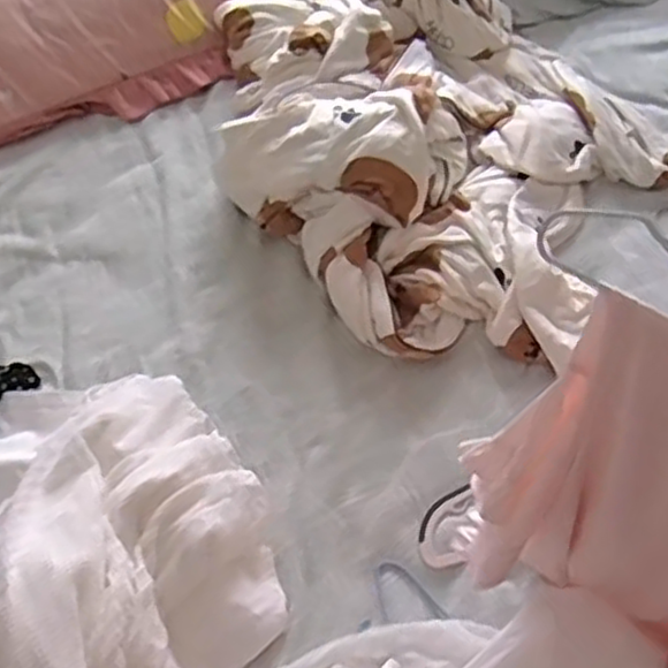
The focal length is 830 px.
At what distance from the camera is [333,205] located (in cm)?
104.1

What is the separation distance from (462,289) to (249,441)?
1.009ft

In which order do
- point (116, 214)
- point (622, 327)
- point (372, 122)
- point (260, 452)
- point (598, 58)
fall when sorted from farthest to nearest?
point (598, 58) → point (116, 214) → point (372, 122) → point (260, 452) → point (622, 327)

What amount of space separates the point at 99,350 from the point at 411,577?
17.93 inches

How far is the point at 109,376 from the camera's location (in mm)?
991

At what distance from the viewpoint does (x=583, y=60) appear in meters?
1.328

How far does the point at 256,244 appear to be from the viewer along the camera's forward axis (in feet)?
3.544

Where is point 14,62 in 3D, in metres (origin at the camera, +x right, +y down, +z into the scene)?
(-0.458, -0.391, 1.205)

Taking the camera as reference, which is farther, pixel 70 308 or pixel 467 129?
pixel 467 129

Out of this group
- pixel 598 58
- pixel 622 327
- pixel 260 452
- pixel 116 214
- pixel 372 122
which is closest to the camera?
pixel 622 327

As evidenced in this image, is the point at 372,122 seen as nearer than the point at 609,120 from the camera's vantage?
Yes

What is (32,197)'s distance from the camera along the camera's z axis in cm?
115.8

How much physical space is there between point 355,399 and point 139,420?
241 mm

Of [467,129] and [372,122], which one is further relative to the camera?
[467,129]

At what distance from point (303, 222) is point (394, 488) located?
372 millimetres

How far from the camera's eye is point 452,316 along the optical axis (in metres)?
0.992

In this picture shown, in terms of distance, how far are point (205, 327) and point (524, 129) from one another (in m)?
0.524

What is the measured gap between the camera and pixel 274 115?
1.069 meters

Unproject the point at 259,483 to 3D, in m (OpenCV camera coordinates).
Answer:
(-0.075, 0.152, 0.857)

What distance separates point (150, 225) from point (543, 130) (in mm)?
554

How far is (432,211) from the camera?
1045 millimetres

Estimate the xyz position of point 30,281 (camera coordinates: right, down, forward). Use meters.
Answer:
(-0.386, -0.068, 1.076)

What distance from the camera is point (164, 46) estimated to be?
1.257m
